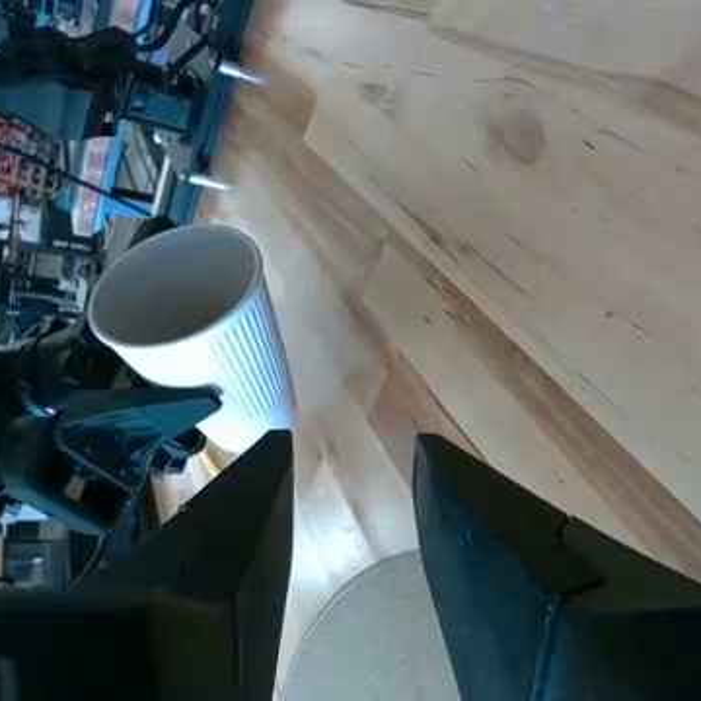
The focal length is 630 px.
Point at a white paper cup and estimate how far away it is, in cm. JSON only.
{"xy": [182, 314], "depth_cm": 32.9}
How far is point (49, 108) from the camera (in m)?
0.54
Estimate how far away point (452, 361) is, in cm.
28.2
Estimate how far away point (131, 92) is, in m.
0.58
